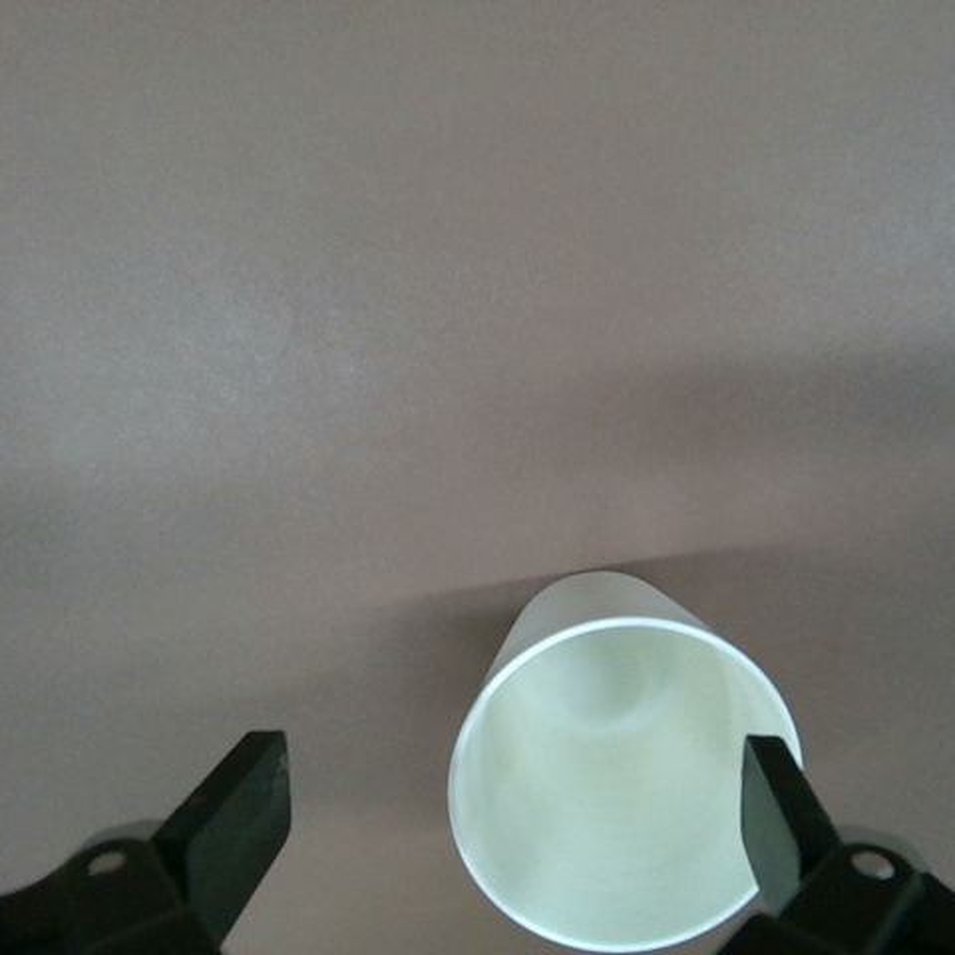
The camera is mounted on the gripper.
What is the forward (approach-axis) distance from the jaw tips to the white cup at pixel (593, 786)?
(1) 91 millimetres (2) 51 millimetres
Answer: (2) 51 millimetres
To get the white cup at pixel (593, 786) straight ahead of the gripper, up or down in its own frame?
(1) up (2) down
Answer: (2) down
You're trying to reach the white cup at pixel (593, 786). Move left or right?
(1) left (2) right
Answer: (2) right
